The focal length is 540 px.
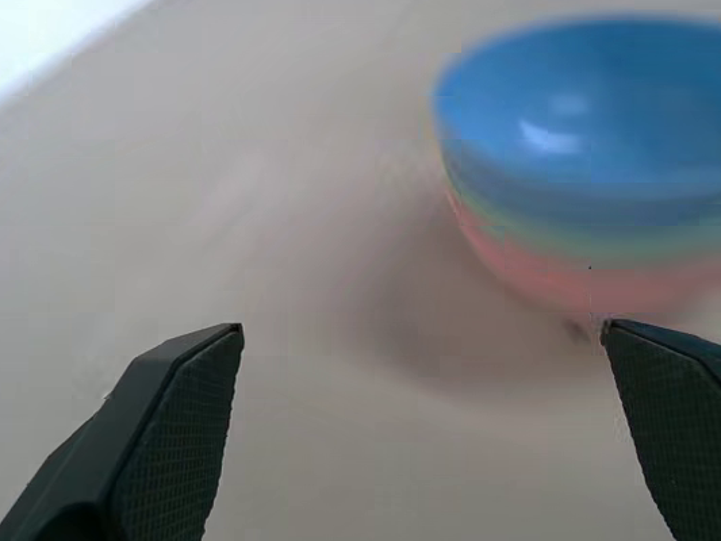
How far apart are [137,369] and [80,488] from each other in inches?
0.80

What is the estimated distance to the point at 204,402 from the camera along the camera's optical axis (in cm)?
8.1

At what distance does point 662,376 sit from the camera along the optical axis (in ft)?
0.262

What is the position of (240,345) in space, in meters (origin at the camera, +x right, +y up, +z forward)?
(-0.022, -0.014, 0.100)

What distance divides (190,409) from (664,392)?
7.1 cm

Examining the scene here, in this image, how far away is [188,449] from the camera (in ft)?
0.242

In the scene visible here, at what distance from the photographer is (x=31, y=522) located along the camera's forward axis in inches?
2.11

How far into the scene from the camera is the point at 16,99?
569 mm

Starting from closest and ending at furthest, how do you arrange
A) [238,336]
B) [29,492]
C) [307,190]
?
[29,492]
[238,336]
[307,190]

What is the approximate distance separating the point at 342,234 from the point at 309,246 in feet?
0.068

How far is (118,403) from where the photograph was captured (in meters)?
0.068

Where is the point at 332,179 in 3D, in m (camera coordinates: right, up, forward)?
(-0.018, 0.060, 0.354)

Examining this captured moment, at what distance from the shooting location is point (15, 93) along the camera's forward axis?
569 millimetres

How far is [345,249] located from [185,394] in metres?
0.230

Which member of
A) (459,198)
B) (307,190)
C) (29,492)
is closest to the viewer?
(29,492)

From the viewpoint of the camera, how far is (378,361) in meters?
0.240

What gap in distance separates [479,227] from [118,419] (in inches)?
6.89

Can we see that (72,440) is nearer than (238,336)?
Yes

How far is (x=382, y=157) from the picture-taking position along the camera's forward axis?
35.6 cm

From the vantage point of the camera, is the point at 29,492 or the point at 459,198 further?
the point at 459,198

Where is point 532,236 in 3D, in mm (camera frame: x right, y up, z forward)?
(63, 13, 195)
